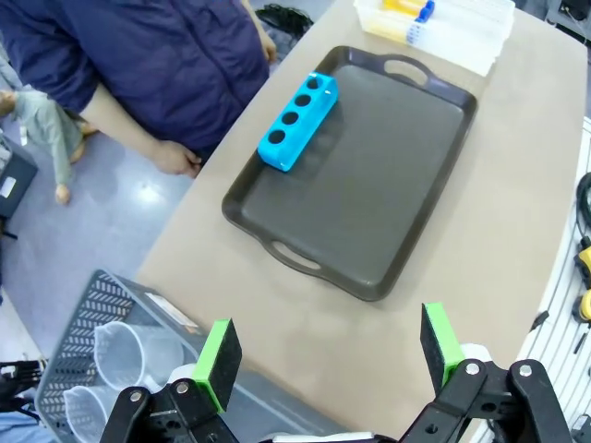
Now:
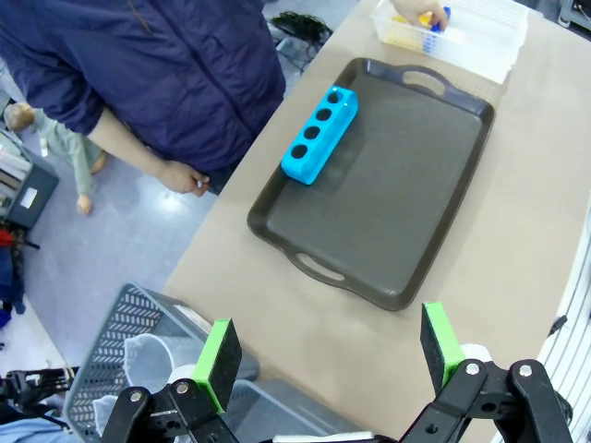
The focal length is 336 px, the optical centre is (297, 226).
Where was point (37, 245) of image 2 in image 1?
[15, 236]
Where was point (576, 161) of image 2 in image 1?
[560, 154]
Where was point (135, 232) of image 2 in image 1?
[112, 222]
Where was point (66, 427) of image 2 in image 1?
[40, 420]
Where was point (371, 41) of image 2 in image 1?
[354, 30]
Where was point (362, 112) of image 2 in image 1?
[342, 99]
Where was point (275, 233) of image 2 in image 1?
[250, 220]
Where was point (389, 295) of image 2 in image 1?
[366, 286]
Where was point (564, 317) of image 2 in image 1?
[546, 312]
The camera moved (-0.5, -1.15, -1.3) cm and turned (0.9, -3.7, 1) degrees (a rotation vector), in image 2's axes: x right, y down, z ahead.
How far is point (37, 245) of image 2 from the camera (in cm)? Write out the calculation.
Match in image 1: (15, 236)
Lens distortion: too large to triangulate
Depth by eye ≈ 202.8 cm
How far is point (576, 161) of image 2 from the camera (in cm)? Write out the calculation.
Match in image 1: (560, 154)
Lens distortion: too large to triangulate
Depth by eye ≈ 43.6 cm
